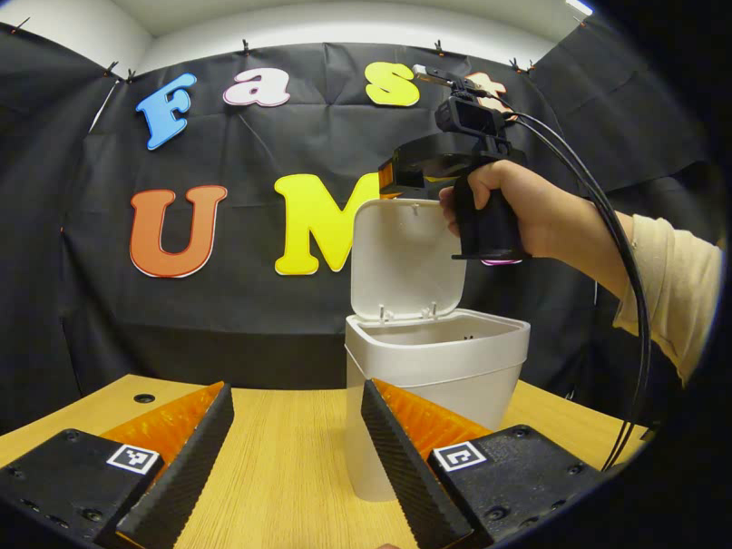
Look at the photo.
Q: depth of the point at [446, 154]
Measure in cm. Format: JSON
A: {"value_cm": 22}
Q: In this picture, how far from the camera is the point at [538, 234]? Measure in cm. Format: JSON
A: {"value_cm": 22}
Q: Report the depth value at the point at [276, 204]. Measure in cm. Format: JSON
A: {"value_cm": 67}
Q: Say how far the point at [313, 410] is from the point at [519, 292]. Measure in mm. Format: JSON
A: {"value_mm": 633}
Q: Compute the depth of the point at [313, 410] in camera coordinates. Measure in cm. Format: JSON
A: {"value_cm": 55}
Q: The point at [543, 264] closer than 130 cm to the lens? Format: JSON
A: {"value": true}
